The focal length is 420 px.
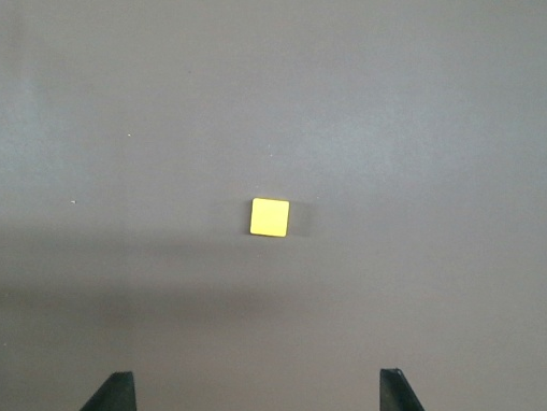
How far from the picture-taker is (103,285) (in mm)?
642

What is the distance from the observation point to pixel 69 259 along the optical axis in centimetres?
64.2

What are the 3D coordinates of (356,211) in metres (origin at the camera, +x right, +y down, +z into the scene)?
(0.123, 0.009, 0.616)

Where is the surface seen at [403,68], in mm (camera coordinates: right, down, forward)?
(187, -197, 600)

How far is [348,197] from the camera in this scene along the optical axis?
0.615 metres

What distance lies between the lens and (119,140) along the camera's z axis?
628 millimetres

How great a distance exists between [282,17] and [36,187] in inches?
17.51

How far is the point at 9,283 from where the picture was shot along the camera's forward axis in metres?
0.649

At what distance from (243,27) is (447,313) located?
20.50 inches

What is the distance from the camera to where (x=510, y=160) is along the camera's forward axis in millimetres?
599

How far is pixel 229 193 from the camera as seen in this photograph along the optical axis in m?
0.624

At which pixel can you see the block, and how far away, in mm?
(270, 217), 571 mm

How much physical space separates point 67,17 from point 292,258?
48.2cm

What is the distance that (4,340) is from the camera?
655mm

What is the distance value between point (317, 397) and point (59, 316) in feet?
1.388

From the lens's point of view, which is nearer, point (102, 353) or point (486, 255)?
point (486, 255)
